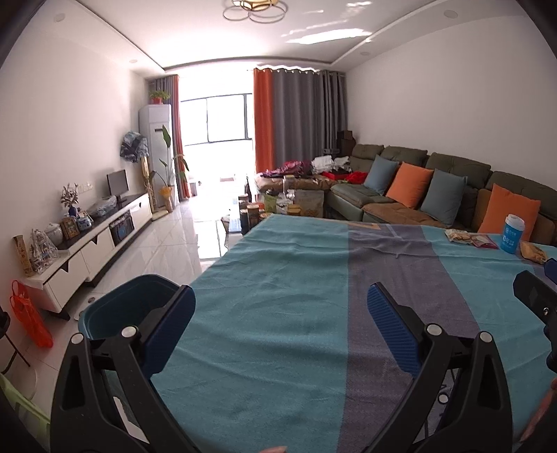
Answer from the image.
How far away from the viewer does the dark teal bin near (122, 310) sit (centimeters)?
around 29.6 cm
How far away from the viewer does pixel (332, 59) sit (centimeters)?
around 257.9 cm
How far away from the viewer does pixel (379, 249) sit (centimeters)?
around 32.1 cm
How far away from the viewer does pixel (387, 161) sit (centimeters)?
around 187.1 cm
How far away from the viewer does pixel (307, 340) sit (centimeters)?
around 17.3 cm
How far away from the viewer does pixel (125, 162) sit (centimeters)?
around 224.3 cm
